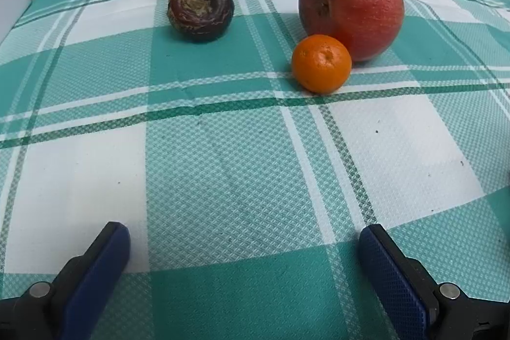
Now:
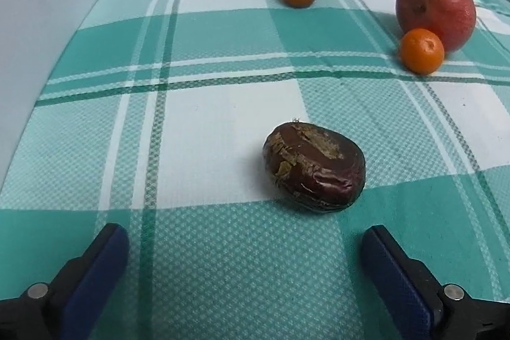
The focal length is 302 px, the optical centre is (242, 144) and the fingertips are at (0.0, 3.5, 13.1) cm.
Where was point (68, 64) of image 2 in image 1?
out of view
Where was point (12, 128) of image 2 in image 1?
out of view
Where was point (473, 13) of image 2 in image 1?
[398, 6]
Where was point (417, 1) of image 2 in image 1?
out of view
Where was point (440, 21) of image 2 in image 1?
[346, 21]
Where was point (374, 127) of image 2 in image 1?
[224, 182]
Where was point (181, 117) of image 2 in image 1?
[32, 176]
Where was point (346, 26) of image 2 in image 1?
[236, 39]
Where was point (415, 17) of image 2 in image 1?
[319, 19]
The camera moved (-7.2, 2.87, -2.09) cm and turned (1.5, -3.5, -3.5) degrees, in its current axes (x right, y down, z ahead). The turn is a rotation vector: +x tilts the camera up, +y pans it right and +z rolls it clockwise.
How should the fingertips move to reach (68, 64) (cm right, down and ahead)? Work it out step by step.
In image 1: out of view, so can't triangulate
Estimated depth ≈ 19.6 cm
Right of the camera ≈ -13.2 cm
Down from the camera ≈ -6.1 cm
Offset = (right, down, depth) − fingertips = (-13.2, -6.1, 19.6) − (0.0, 3.5, 13.1) = (-13.2, -9.6, 6.5) cm
Between the fingers? no
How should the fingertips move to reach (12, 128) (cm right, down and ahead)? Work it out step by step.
In image 1: out of view, so can't triangulate
Estimated depth ≈ 14.2 cm
Right of the camera ≈ -13.7 cm
Down from the camera ≈ -0.9 cm
Offset = (right, down, depth) − fingertips = (-13.7, -0.9, 14.2) − (0.0, 3.5, 13.1) = (-13.7, -4.4, 1.1) cm
Between the fingers? no
